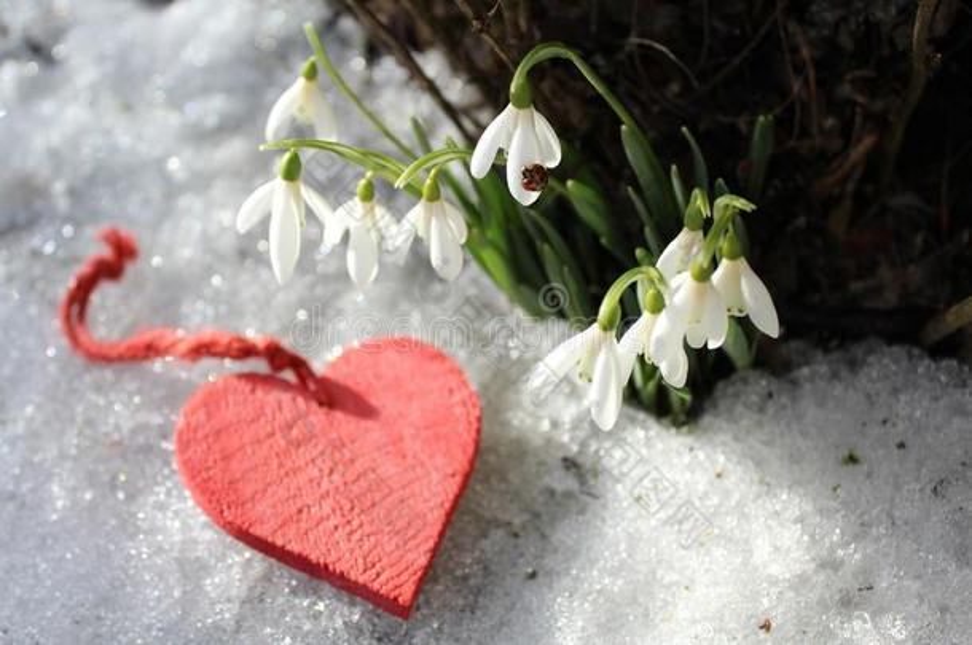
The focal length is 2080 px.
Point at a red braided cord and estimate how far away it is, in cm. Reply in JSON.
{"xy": [163, 336], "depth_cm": 46.2}
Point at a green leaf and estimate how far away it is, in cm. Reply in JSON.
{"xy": [650, 179], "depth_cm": 42.1}
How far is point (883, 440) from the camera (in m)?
0.439
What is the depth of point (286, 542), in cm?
42.0
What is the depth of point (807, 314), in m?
0.465
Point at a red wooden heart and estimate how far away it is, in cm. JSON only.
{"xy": [338, 465], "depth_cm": 43.4}
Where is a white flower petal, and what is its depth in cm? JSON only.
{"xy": [284, 230], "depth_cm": 40.1}
